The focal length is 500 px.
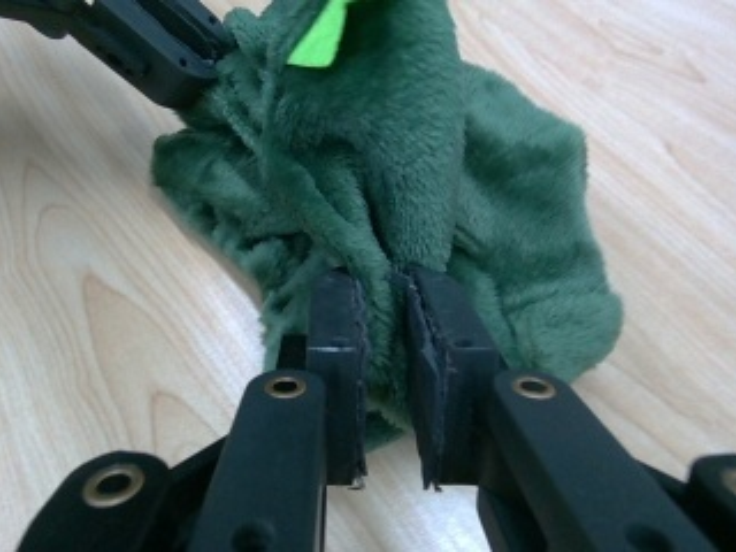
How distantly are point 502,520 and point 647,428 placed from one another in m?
0.12

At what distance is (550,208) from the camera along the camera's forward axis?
0.444 feet

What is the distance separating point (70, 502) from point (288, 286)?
0.367ft

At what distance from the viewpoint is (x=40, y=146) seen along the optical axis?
0.21 meters

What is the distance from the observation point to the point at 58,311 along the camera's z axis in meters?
0.17

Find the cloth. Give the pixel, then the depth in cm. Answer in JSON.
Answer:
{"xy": [415, 148], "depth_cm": 10.9}

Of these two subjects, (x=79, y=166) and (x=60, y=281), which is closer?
(x=60, y=281)

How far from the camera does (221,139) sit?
17.5cm

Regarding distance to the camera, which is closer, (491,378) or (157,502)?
(157,502)

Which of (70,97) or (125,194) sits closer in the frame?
(125,194)

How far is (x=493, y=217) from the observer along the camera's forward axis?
0.14 meters

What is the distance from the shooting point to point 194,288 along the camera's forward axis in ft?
0.59

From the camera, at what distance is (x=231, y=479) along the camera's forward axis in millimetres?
54

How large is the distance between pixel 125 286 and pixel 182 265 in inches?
0.86

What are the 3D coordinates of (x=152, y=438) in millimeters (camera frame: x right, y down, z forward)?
(-67, 51, 152)

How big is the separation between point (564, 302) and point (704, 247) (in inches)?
3.87

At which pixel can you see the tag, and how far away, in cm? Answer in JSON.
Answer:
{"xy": [316, 40], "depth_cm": 10.2}

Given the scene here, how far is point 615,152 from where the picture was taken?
22.1 centimetres

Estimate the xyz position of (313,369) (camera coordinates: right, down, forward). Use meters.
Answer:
(-0.009, 0.015, 0.078)
